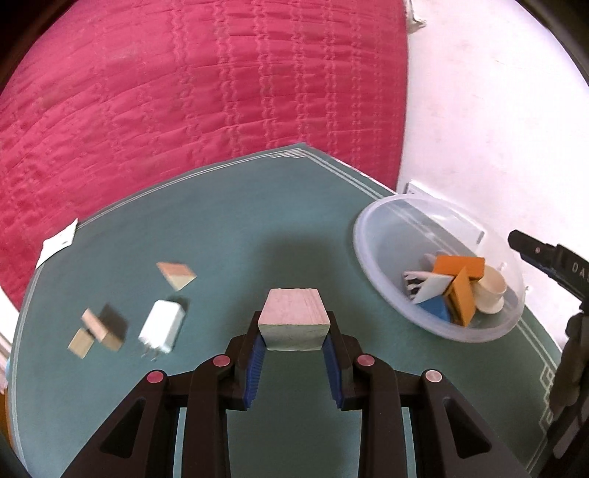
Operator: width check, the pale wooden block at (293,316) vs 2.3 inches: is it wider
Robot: nope
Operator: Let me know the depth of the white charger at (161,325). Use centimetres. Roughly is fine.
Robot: 17 centimetres
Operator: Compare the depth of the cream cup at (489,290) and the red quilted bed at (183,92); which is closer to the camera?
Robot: the cream cup
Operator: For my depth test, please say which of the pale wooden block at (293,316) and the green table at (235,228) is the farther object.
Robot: the green table
